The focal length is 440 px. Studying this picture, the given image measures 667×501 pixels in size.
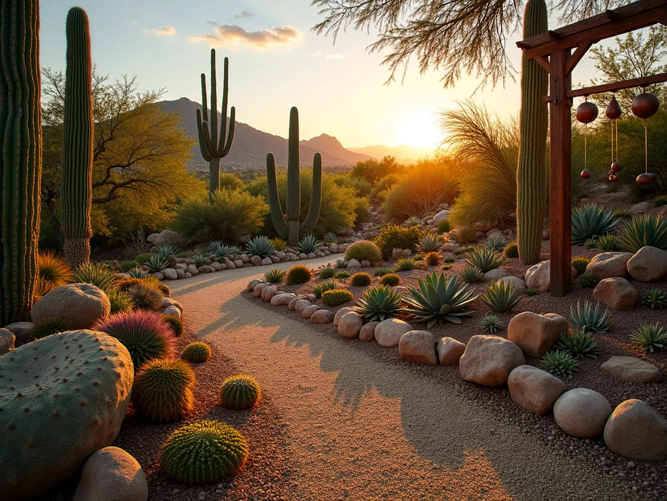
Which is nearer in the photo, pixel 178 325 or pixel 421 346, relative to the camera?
pixel 421 346

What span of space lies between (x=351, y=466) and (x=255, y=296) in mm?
6375

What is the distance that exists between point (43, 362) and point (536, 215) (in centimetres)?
786

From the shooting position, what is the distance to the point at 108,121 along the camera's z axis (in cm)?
1705

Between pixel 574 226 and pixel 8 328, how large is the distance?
9521 millimetres

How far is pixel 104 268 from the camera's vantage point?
8.49 metres

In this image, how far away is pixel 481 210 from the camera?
42.4ft

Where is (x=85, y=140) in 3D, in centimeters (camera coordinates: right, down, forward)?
(-516, -228, 915)

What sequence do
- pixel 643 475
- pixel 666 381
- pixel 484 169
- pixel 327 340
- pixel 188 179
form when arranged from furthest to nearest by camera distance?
pixel 188 179, pixel 484 169, pixel 327 340, pixel 666 381, pixel 643 475

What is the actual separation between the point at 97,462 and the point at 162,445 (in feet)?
2.25

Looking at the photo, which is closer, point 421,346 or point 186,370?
point 186,370

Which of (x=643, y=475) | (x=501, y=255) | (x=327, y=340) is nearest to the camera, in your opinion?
(x=643, y=475)

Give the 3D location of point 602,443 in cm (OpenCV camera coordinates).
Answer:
(215, 154, 351)

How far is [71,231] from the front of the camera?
30.2 feet

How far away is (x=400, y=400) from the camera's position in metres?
4.48

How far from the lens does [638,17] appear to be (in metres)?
5.14

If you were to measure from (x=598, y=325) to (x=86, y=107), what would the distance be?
10026 mm

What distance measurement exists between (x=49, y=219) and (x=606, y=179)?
2061cm

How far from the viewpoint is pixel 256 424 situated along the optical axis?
4.07m

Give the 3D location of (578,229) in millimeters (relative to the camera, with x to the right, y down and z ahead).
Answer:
(4832, -404, 8664)

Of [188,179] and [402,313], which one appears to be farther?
[188,179]

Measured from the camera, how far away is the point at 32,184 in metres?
6.08

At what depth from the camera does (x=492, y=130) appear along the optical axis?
13.1m
